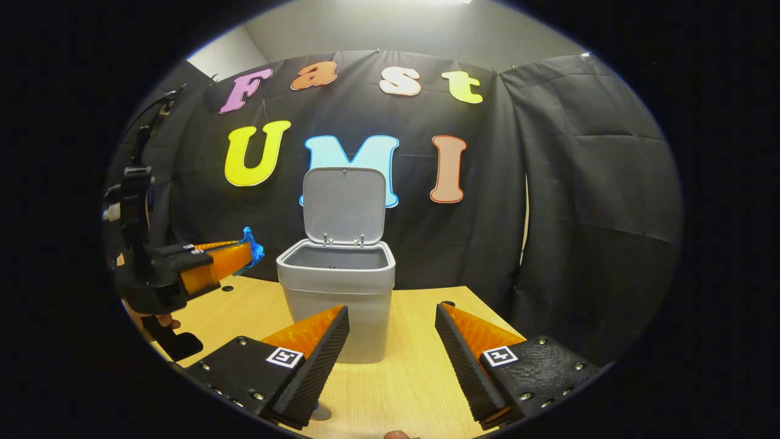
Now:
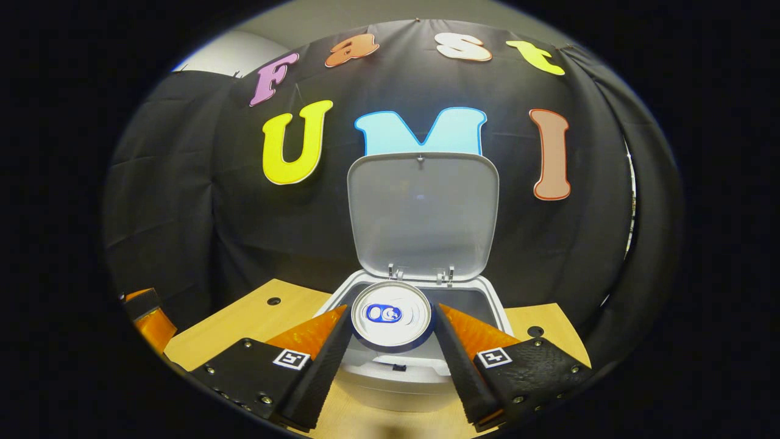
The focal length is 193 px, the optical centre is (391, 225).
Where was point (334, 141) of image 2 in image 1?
[287, 155]
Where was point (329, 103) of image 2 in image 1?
[288, 124]
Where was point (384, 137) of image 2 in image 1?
[324, 155]
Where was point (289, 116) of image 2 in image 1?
[253, 129]
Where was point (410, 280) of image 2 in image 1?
[337, 247]
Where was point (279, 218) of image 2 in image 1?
[234, 215]
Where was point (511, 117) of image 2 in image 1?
[418, 142]
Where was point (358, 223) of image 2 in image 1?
[306, 208]
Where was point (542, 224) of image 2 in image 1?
[438, 219]
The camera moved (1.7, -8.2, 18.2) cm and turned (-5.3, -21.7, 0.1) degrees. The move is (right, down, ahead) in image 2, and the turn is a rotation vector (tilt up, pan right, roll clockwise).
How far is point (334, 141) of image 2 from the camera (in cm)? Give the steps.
In image 1: (287, 155)
Lens distortion: too large to triangulate
Depth by eye ≈ 48.3 cm
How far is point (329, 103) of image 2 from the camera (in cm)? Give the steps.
In image 1: (288, 124)
Lens distortion: too large to triangulate
Depth by eye ≈ 45.5 cm
